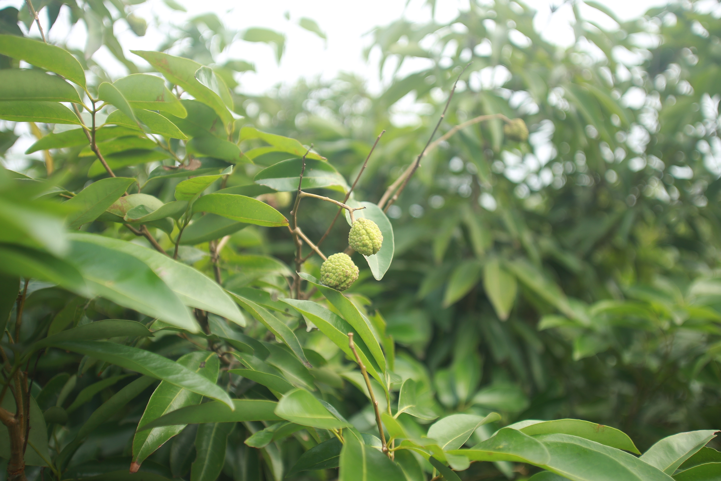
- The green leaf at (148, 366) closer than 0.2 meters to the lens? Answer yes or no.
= no
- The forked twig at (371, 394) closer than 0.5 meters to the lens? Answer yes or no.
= yes
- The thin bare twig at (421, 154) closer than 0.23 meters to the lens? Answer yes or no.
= no
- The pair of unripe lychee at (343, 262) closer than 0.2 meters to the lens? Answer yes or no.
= no
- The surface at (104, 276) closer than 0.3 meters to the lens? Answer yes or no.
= yes
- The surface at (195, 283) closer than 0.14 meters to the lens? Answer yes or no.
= no
